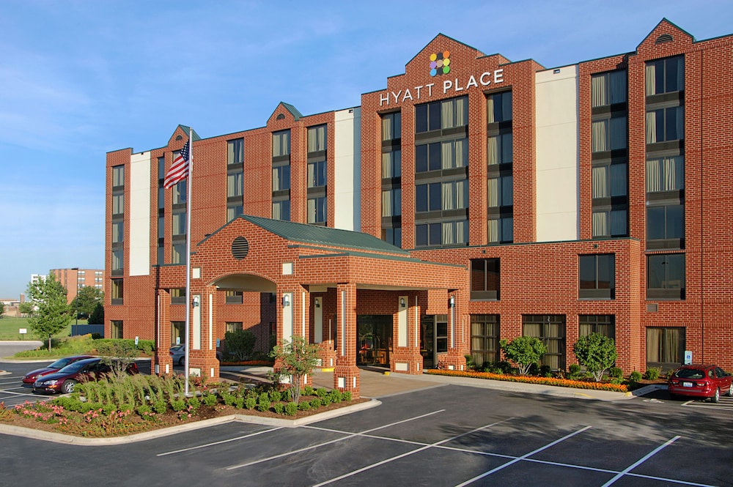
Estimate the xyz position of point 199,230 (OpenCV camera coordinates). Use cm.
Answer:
(-1375, -109, 5659)

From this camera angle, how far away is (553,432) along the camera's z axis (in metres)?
20.8

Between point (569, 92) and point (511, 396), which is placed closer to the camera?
point (511, 396)

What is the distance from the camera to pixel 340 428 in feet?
70.9

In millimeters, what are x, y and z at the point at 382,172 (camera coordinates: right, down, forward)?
(1101, -4747, 45812)

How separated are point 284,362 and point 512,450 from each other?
390 inches

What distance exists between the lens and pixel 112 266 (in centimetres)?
6325

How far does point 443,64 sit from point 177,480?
110 feet

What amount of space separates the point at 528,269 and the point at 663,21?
14804 millimetres

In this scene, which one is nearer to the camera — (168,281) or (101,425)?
(101,425)

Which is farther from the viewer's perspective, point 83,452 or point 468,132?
point 468,132

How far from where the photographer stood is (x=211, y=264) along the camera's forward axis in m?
32.1

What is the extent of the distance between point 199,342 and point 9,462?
1597 centimetres

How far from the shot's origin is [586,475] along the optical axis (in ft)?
51.7

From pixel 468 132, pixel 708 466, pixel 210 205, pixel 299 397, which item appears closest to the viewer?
pixel 708 466

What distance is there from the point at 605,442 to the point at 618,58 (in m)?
25.3

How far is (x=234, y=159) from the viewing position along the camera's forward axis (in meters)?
55.1

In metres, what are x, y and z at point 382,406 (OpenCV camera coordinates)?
(0.60, 6.18, 25.94)

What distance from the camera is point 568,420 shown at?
22.8m

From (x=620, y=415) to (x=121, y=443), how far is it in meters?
16.4

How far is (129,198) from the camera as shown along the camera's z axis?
61750mm

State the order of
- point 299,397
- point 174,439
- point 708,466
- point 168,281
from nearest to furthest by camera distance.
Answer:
point 708,466, point 174,439, point 299,397, point 168,281

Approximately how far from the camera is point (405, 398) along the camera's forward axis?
28.1m
